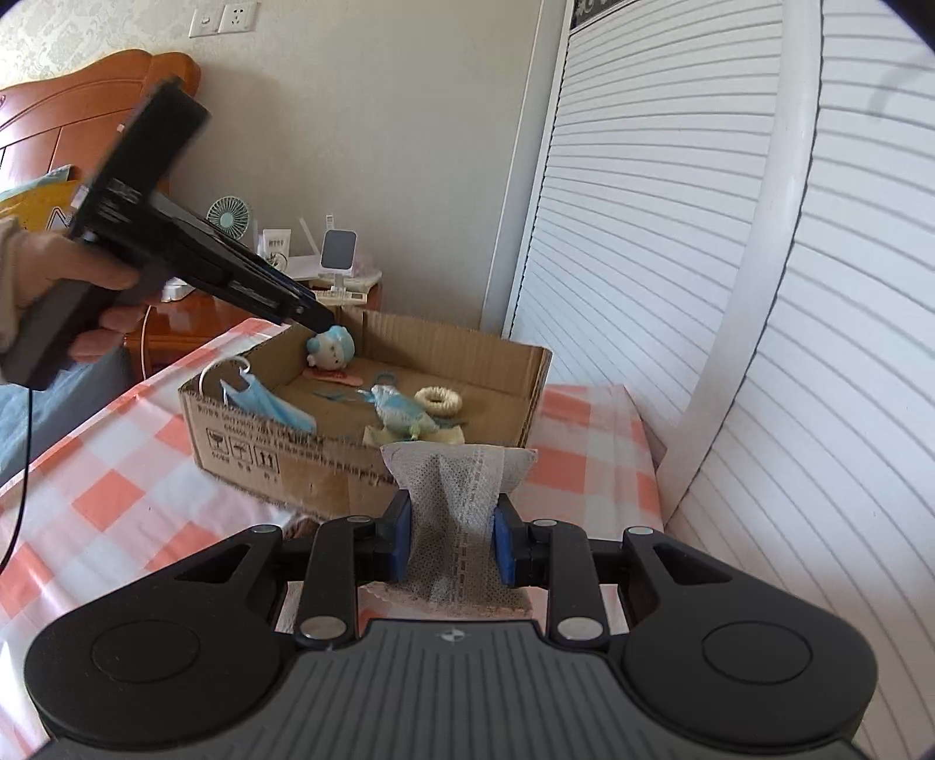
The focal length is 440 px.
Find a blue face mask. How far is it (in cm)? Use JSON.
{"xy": [263, 404], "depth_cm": 28.5}
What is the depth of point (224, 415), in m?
0.279
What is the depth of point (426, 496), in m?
0.134
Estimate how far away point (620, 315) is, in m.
0.592
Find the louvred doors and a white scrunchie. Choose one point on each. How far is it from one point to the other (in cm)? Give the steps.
Louvred doors: pixel (672, 234), depth ≈ 46.1 cm
White scrunchie: pixel (440, 400), depth ≈ 43.3 cm
Gap in the image plane ≈ 35.1 cm
Depth gap = 46.1 - 43.3 = 2.8 cm
Total distance = √(gap in the image plane² + depth gap²) = √(35.1² + 2.8²) = 35.2 cm
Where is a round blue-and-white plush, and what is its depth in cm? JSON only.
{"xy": [332, 350], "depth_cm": 44.5}
